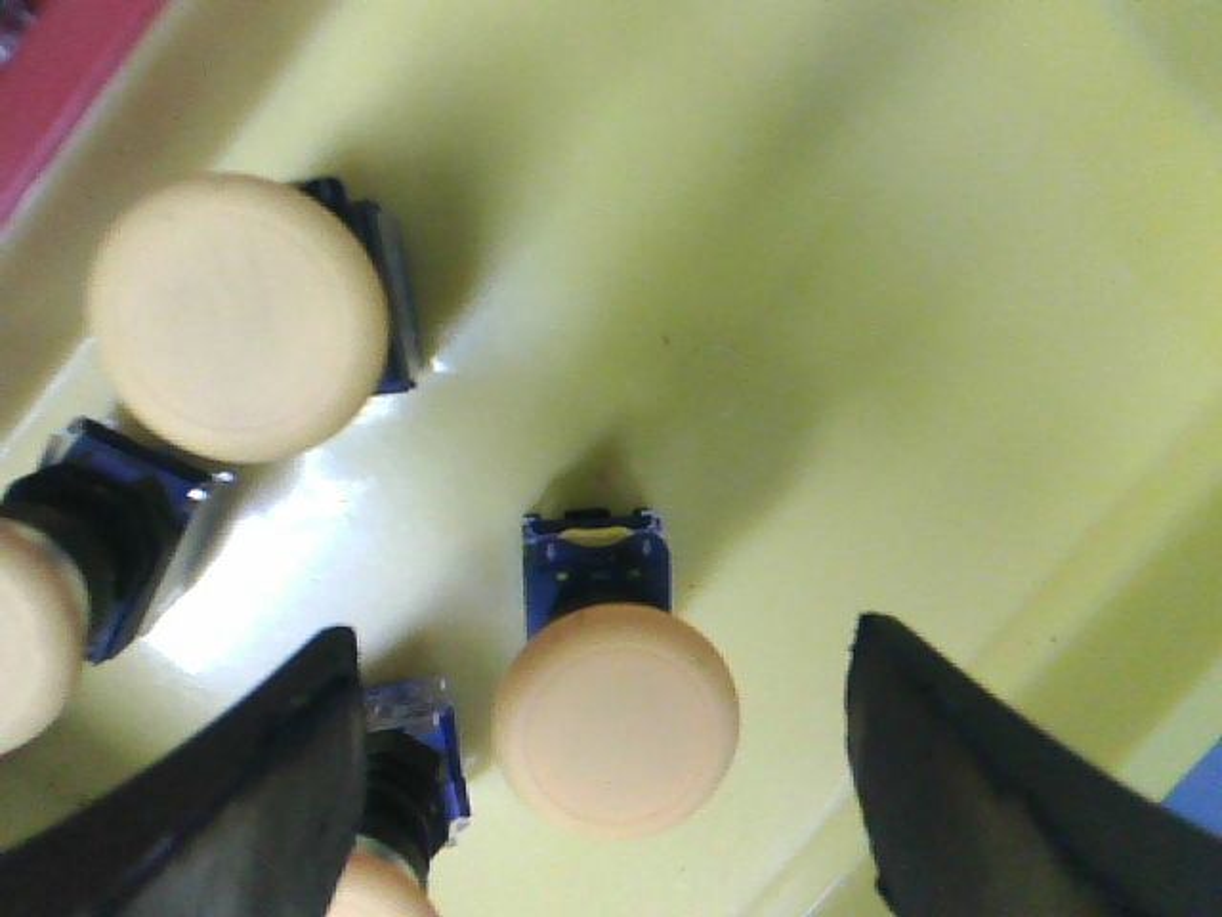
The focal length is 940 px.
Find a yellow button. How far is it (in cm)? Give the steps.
Pixel: (617, 705)
Opposite edges: (557, 822), (679, 619)
Size in the image = √((679 − 557)² + (822 − 619)²) = 237 px
Real size ≈ 3.6 cm
Depth = focal length × real size ÷ size in the image = 940 × 3.6 ÷ 237 = 14.3 cm
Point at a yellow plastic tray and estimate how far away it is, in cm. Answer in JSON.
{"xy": [846, 285], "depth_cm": 20.7}
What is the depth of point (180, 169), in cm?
18.9
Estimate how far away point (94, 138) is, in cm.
16.7
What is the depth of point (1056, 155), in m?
0.206
